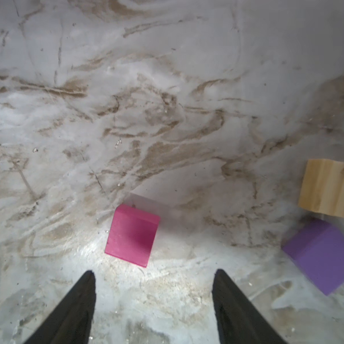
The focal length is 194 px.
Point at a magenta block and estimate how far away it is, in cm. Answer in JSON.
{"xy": [132, 235], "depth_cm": 12.6}
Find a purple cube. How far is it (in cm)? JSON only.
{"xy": [324, 255], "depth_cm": 11.4}
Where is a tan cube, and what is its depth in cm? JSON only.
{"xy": [336, 189], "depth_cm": 11.3}
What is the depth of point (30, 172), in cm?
14.7
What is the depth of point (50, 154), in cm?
14.5
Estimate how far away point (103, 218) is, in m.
0.143
